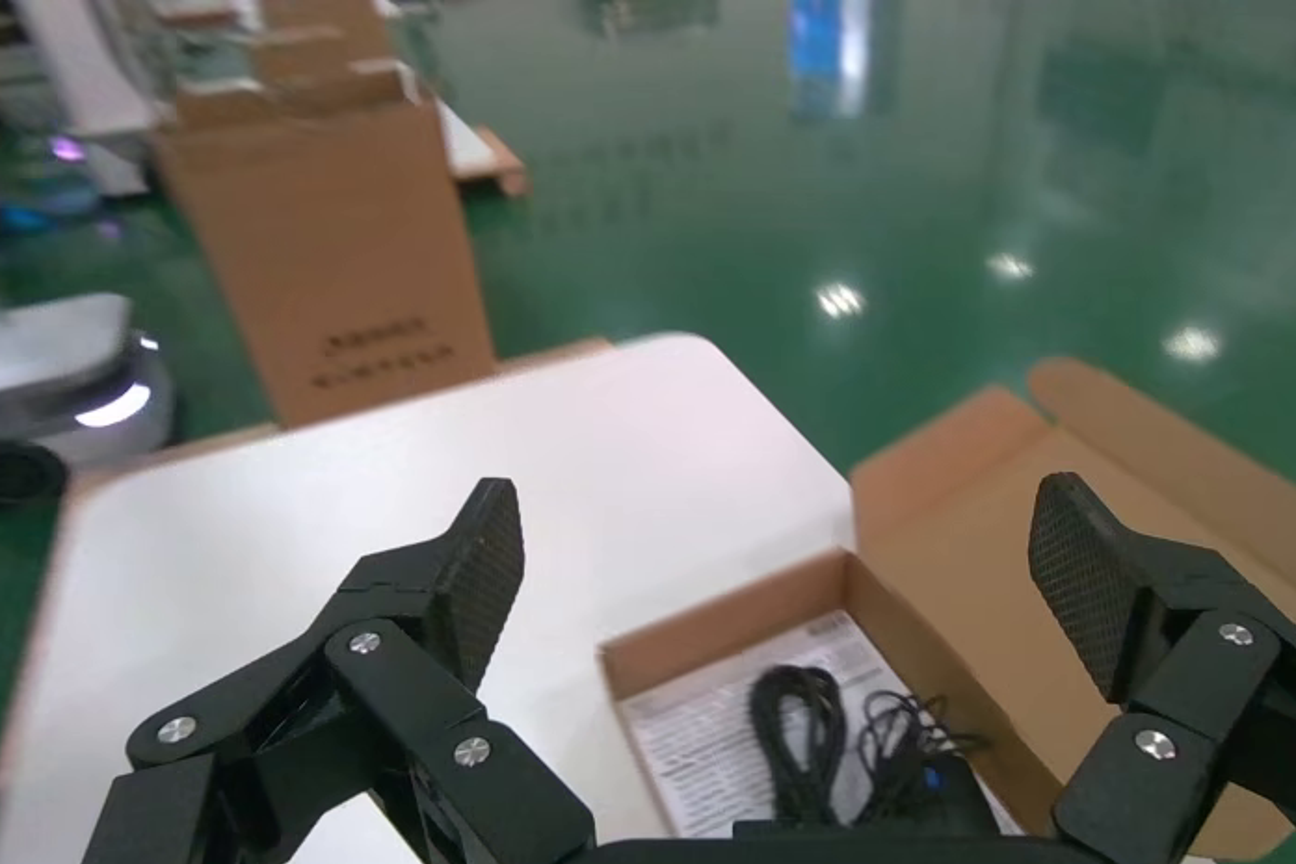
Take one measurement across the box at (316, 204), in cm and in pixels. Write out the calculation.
Physical size ~ 41.7 cm
Opposite edges: (200, 235), (448, 171)
Size in the image = sqrt((448 - 200)**2 + (235 - 171)**2) = 256 px
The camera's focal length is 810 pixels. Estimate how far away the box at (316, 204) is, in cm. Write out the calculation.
Depth = focal length * physical size / size in the image = 810 * 41.7 / 256 = 131.9 cm
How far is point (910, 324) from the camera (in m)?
2.498
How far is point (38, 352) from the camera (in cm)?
203.4
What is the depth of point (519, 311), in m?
2.762
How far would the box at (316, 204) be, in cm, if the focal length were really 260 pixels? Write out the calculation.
Depth = focal length * physical size / size in the image = 260 * 41.7 / 256 = 42.4 cm
